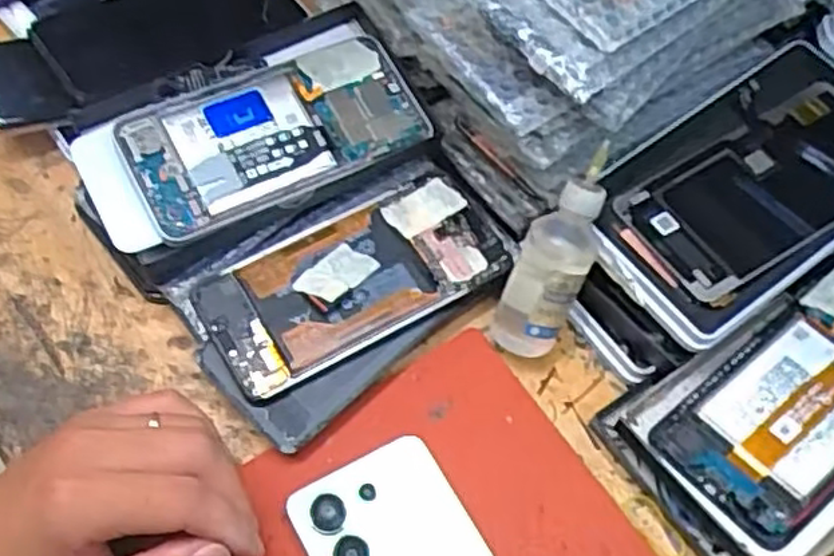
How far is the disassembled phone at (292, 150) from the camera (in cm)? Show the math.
Edge pixels: (137, 192), (405, 84)
Actual size across the line of sight ≈ 15.4 cm
Apparent size = √((405 − 137)² + (192 − 84)²) = 289 px
Focal length ≈ 840 px
Depth = focal length × actual size ÷ apparent size = 840 × 15.4 ÷ 289 = 44.8 cm
